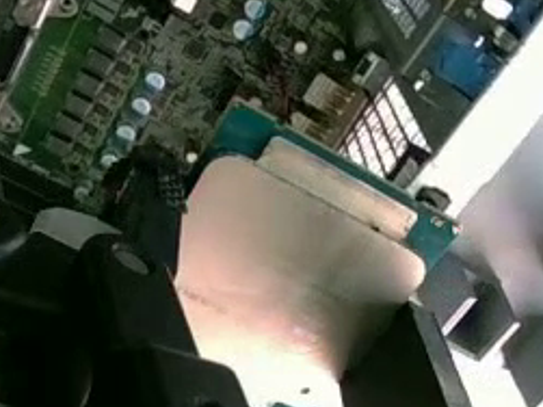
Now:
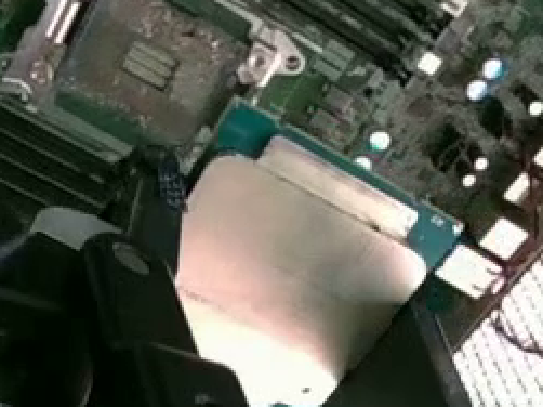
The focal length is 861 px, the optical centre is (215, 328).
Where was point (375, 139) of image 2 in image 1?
[150, 79]
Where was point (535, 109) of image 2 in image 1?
[300, 48]
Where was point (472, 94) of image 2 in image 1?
[238, 33]
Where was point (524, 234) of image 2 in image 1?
hidden
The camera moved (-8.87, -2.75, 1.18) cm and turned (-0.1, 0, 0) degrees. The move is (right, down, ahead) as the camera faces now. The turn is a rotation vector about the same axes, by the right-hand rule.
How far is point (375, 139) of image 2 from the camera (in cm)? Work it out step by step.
Match in image 1: (150, 79)
Lens distortion: small
Corrected for the turn = (150, 79) rotated by (0.1, 0, 0) degrees = (150, 77)
Parallax in x = 150 - 375 = -225 px
Pixels from centre = 150 - 215 = -65 px
Depth = (focal length * move right - pixels from centre * move ahead) / parallax = (861 * (-8.87) - (-65) * 1.18) / (-225) = (-7637.07 - (-76.7)) / (-225) = -7560.37 / (-225) = 33.6 cm
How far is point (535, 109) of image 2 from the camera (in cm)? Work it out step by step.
Match in image 1: (300, 48)
Lens distortion: small
Corrected for the turn = (300, 48) rotated by (0.1, 0, 0) degrees = (300, 46)
Parallax in x = 300 - 535 = -235 px
Pixels from centre = 300 - 215 = 85 px
Depth = (focal length * move right - pixels from centre * move ahead) / parallax = (861 * (-8.87) - 85 * 1.18) / (-235) = (-7637.07 - 100.3) / (-235) = -7737.37 / (-235) = 32.9 cm
